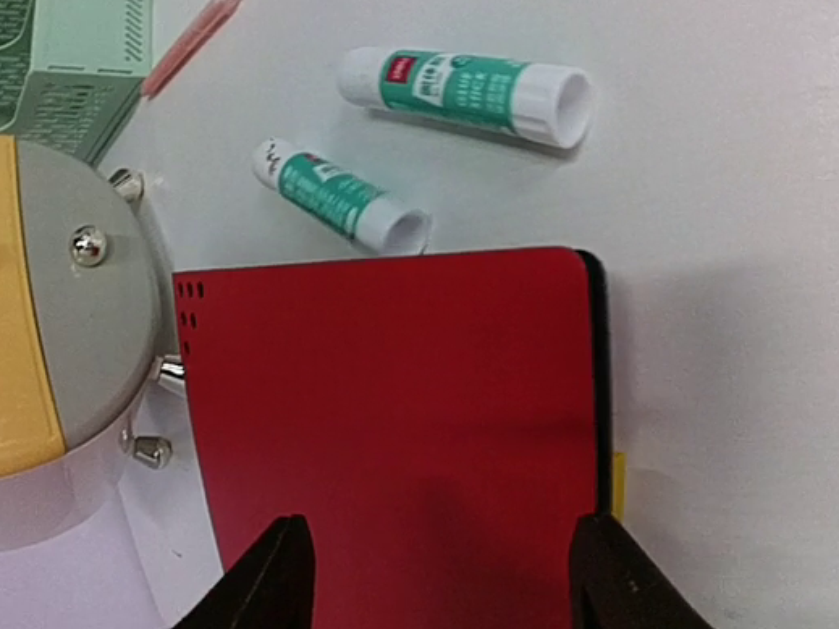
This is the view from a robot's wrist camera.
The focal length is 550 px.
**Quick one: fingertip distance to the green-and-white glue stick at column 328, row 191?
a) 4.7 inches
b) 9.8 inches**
a

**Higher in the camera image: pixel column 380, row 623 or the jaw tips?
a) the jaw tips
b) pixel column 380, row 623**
a

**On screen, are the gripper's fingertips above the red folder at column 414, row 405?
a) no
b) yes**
a

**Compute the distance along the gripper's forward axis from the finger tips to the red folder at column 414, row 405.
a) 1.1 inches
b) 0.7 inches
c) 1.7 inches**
c

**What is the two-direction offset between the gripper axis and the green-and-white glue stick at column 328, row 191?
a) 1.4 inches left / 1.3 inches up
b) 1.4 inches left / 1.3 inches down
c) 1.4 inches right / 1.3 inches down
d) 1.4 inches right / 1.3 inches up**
a

